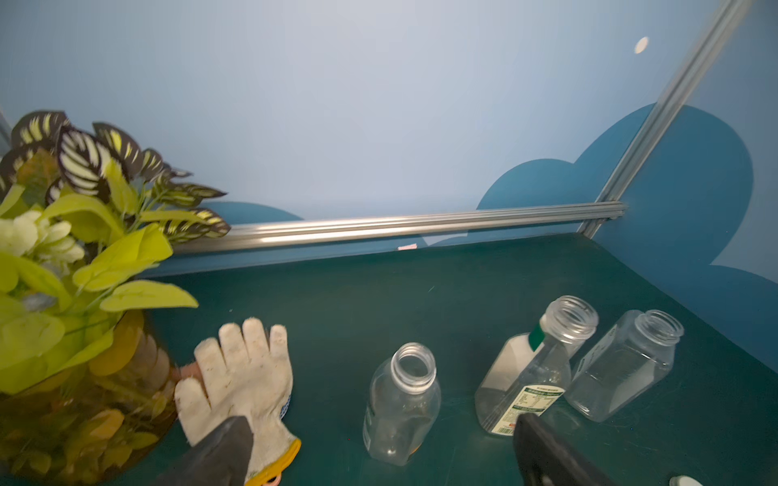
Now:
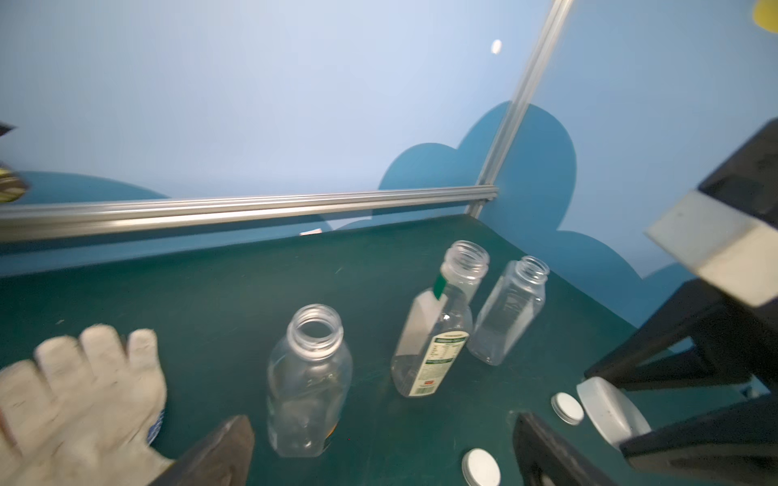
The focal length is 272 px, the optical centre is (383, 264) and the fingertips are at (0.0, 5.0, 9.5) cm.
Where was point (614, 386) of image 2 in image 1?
out of view
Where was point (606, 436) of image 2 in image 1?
out of view
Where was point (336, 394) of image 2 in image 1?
[425, 422]
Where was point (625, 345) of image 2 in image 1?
out of view
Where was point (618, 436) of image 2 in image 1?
out of view
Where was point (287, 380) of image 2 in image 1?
[385, 401]
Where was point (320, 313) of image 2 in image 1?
[417, 351]
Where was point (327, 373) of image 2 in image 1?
[418, 403]
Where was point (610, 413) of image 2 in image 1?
out of view
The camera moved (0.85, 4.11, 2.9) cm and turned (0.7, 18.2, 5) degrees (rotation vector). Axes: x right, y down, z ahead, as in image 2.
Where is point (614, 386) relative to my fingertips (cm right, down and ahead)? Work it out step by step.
Match in image 1: out of view, so can't triangulate
Depth ≈ 16.9 cm
Right of the camera ≈ 14.4 cm
Down from the camera ≈ 7.1 cm
From the fingertips = (right, down, depth) − fingertips = (14.4, 7.1, 16.9) − (0.0, 5.0, 9.5) = (14.4, 2.1, 7.4) cm
Between the fingers? no
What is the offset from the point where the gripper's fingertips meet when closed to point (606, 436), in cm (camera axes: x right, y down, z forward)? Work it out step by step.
Match in image 1: out of view, so can't triangulate
Depth ≈ 14.6 cm
Right of the camera ≈ 12.0 cm
Down from the camera ≈ 8.6 cm
From the fingertips = (right, down, depth) − fingertips = (12.0, 8.6, 14.6) − (0.0, 5.0, 9.5) = (12.0, 3.6, 5.1) cm
Between the fingers? no
